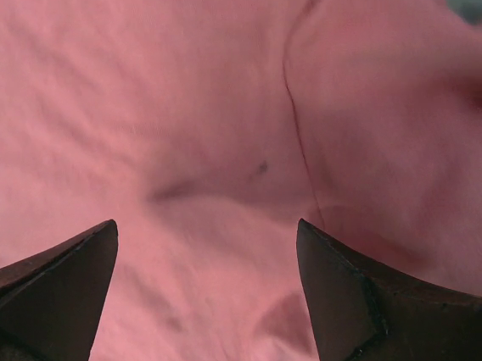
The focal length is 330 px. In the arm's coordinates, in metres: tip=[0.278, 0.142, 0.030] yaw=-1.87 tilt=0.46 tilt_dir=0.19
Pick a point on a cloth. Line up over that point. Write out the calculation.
Cloth: at (205, 118)
Where the gripper would land: (216, 208)
Offset right in the picture: about -0.003 m
Offset up in the picture: about 0.045 m
Picture right, in the arm's axes = (cos(yaw), sin(yaw)) = (cos(-1.87), sin(-1.87)) = (-0.295, -0.956)
Picture up, in the arm's axes = (-sin(yaw), cos(yaw)) = (0.956, -0.295)
Move = offset right * picture right + offset up * picture up = -0.003 * (-0.295, -0.956) + 0.045 * (0.956, -0.295) = (0.044, -0.010) m
Goal = tip + move = (0.278, 0.142) + (0.044, -0.010) = (0.322, 0.132) m
Distance to move = sqrt(0.044^2 + (-0.010)^2) = 0.045 m
Lined up before the move (within 0.02 m)? 0.045 >= 0.02, so no
